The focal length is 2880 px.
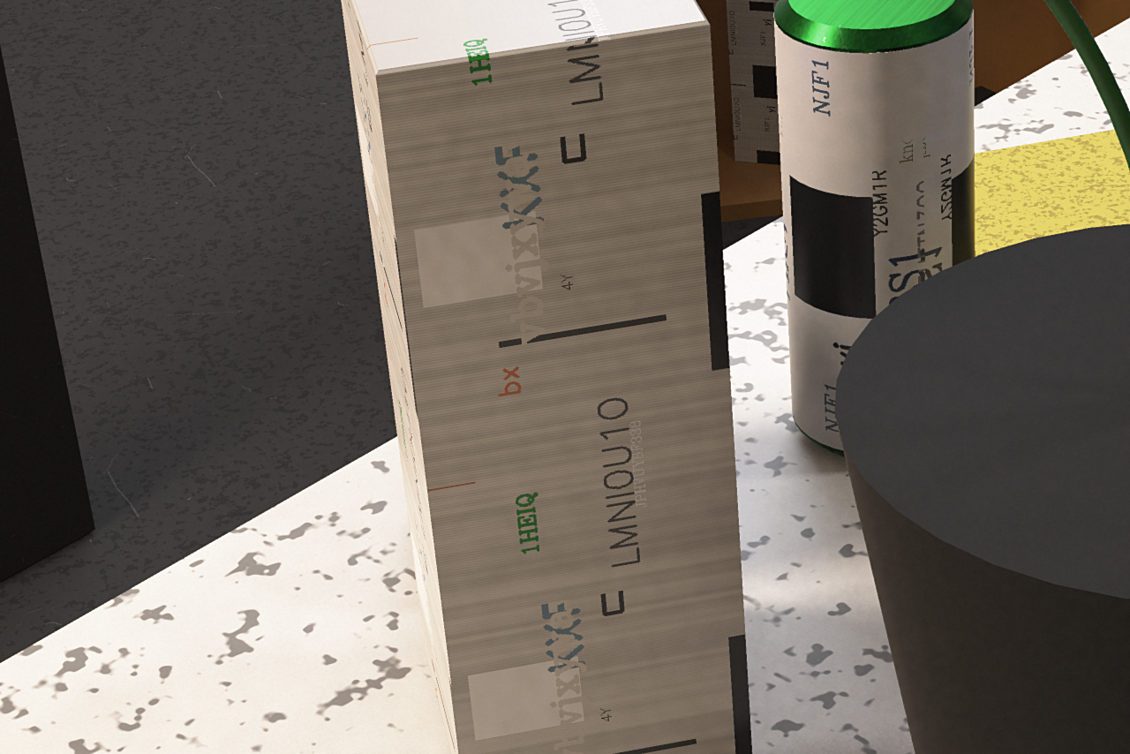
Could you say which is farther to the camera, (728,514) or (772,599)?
(772,599)

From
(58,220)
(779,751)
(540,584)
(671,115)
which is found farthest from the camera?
(58,220)

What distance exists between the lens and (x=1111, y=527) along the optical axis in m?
0.546

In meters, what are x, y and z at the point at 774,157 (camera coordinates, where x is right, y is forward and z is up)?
(0.192, 2.638, 0.201)

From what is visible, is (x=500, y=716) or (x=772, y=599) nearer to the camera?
(x=500, y=716)

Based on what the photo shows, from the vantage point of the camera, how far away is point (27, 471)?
2163mm

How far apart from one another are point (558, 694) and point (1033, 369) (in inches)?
5.93

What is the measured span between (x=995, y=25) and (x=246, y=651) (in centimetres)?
202.6

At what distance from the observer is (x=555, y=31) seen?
23.76 inches

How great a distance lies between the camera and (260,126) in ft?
9.306

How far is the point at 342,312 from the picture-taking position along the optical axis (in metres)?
2.502

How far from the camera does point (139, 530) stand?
2231mm

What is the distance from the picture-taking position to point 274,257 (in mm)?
2599

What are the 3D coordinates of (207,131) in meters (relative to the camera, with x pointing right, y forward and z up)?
(-0.353, 2.838, 0.242)

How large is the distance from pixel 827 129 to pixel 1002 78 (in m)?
1.995

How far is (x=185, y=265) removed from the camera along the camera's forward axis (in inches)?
102.35

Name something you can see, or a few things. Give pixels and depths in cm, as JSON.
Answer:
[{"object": "can", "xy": [868, 171], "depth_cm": 76.7}]

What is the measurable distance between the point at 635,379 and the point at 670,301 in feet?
0.067
